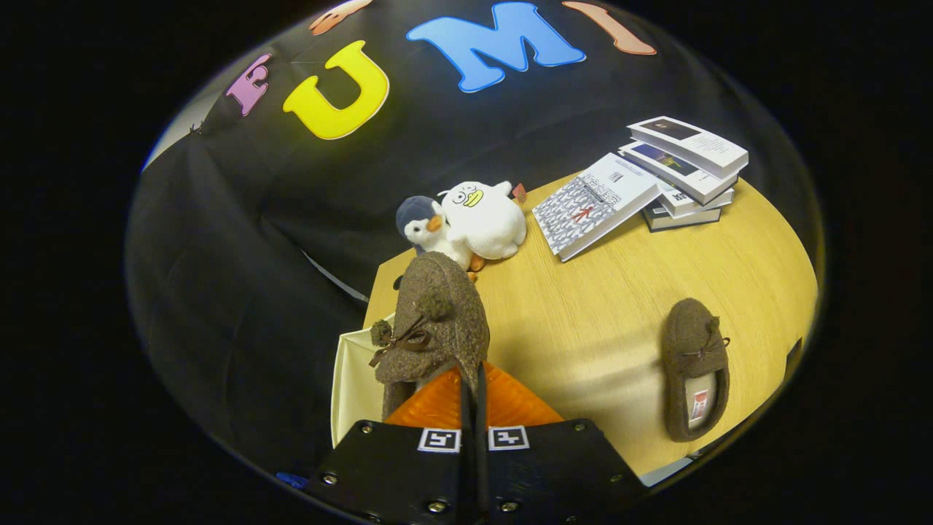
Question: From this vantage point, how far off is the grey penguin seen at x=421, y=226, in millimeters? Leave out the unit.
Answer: 429

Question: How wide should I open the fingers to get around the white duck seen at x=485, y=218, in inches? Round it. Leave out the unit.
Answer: 6

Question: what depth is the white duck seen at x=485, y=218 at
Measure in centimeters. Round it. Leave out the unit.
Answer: 45

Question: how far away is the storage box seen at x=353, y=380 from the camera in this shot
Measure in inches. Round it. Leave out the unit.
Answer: 13

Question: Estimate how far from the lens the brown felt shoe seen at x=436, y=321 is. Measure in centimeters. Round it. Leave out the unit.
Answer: 15

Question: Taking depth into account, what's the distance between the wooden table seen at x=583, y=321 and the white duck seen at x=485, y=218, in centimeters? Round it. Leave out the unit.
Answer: 28

